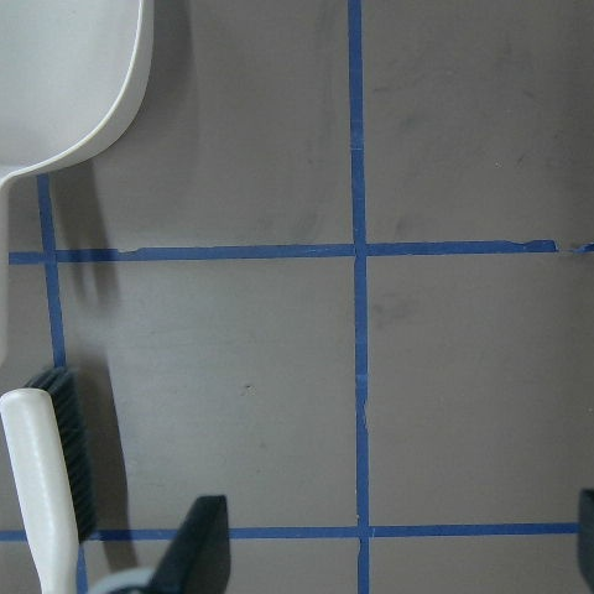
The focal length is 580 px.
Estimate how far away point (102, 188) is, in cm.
44.4
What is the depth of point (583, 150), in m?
0.437
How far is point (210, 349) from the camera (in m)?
0.464
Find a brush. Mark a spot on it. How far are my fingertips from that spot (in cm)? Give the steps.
Where the fingertips would meet: pixel (400, 505), depth ~ 16.0 cm
Brush: pixel (40, 413), depth ~ 41.9 cm
Ahead = object depth - fingertip depth = 41.9 - 16.0 = 25.9 cm
Right of the fingertips ~ -24.4 cm
Down from the fingertips ~ 2.6 cm
Distance = sqrt(ahead**2 + right**2 + down**2) = sqrt(25.9**2 + (-24.4)**2 + 2.6**2) = 35.7 cm
